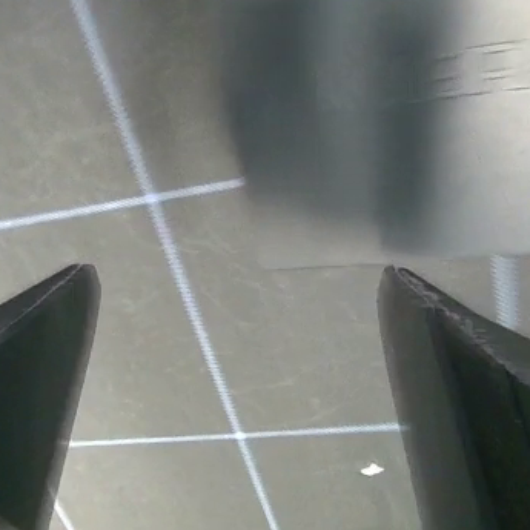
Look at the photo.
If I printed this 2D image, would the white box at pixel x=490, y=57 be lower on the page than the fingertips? No.
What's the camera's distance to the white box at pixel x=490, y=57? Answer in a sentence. The white box at pixel x=490, y=57 is at a depth of 13.3 centimeters.
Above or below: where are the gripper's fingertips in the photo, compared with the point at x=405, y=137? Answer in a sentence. In the photo, the gripper's fingertips are below the point at x=405, y=137.
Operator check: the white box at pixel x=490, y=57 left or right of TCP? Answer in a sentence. The lateral correction needed for the white box at pixel x=490, y=57 is to the right.
